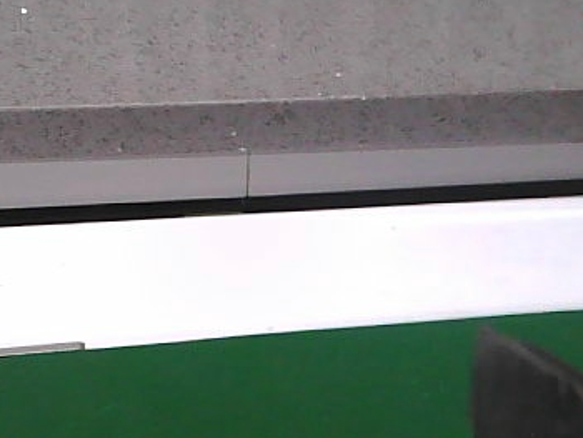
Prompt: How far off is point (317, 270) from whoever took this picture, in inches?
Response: 21.8

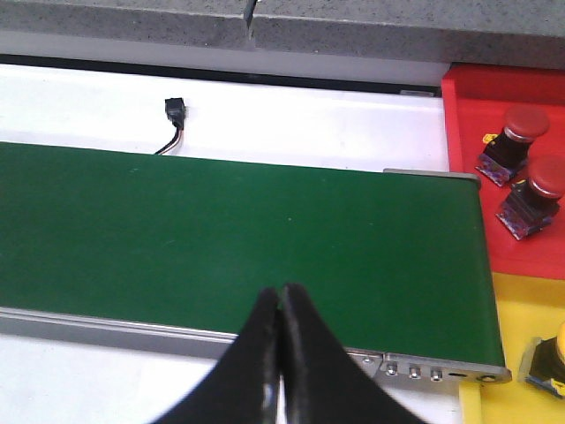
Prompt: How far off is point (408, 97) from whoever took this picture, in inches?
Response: 20.2

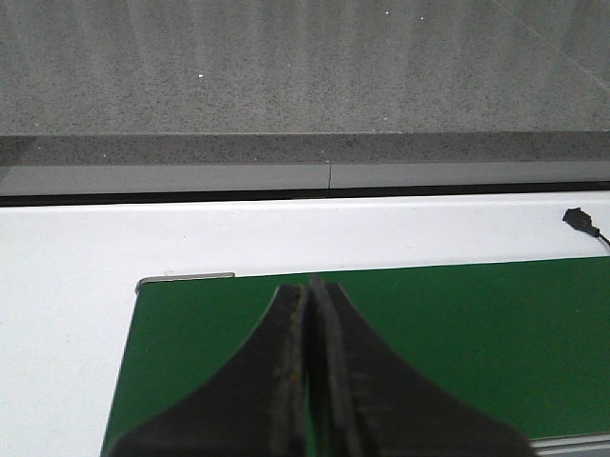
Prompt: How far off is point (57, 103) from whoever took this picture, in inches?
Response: 22.0

